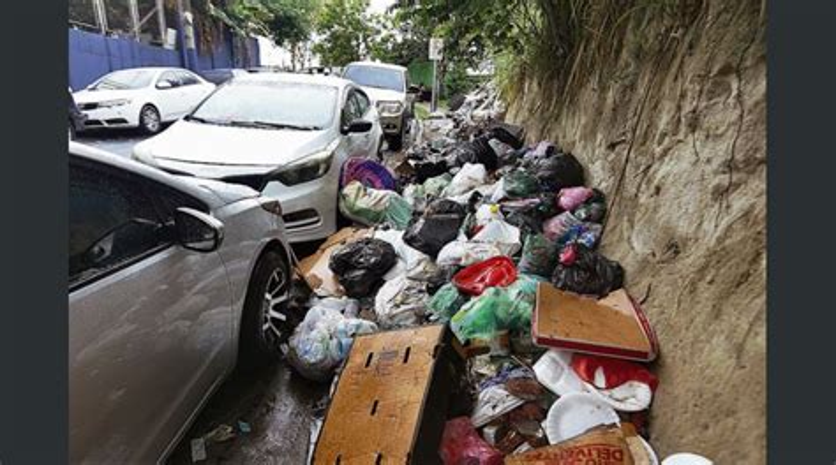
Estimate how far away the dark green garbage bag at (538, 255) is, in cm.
335.9
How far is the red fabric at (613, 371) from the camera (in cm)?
242.0
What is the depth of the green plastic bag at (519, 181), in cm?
446.9
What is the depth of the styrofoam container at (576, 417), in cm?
226.4
